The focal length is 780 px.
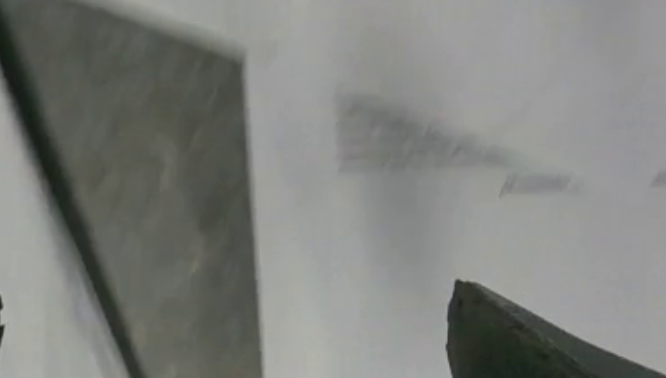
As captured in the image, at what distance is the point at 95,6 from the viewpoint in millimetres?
223

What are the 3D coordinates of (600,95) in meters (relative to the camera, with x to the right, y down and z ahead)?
(0.074, -0.026, 0.229)

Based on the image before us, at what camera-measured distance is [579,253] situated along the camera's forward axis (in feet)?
0.755

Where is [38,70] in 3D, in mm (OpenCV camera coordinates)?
(-88, -36, 223)

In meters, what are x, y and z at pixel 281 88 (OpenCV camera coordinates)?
(-0.015, -0.029, 0.226)

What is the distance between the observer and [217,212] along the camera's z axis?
0.743 feet

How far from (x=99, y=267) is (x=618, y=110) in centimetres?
15.6

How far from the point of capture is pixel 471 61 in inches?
8.94

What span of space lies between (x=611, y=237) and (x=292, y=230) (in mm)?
90

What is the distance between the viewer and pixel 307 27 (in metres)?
0.225

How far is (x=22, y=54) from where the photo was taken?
0.731 feet

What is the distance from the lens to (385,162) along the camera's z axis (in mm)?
227

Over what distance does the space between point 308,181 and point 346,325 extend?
4.3cm

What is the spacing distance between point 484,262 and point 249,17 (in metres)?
0.098

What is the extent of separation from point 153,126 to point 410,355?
0.101m

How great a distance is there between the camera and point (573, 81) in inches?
8.99

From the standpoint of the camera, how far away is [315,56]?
22.6 centimetres

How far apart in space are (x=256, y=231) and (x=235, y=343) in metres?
0.034
